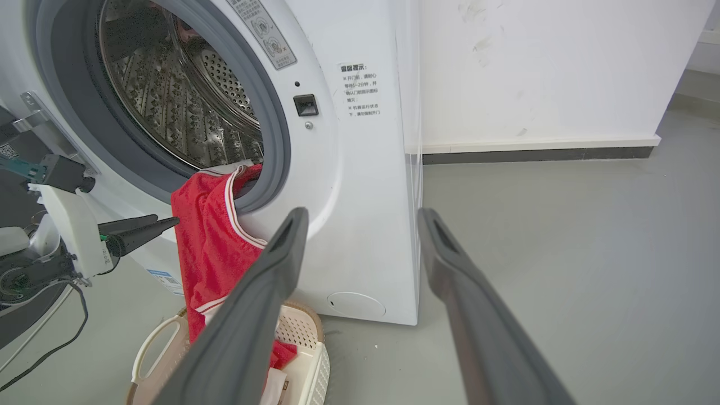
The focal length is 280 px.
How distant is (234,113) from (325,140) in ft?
1.90

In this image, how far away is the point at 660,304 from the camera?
1.648 feet

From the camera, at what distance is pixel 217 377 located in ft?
0.17

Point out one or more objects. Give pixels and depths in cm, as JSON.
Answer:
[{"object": "dark skirting strip", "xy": [534, 153], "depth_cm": 86.4}, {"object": "scuffed white wall", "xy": [534, 67], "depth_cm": 71.3}]

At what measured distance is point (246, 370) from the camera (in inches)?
2.22

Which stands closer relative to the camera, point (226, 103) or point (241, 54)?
point (241, 54)

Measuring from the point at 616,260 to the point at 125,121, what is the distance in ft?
3.30

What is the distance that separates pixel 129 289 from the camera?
768mm

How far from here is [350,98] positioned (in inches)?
9.94

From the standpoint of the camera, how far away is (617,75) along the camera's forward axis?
68.2cm

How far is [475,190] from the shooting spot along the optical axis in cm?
84.1

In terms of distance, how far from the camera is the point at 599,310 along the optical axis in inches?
20.42

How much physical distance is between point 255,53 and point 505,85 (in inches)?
28.77

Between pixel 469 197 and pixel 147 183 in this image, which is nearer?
pixel 147 183

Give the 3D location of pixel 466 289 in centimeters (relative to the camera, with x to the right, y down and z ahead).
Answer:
(3.0, 2.5, 7.4)

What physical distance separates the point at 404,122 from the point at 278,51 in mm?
136

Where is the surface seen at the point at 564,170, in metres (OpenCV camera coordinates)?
(0.634, -0.084, 0.829)

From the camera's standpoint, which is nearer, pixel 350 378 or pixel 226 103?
pixel 350 378
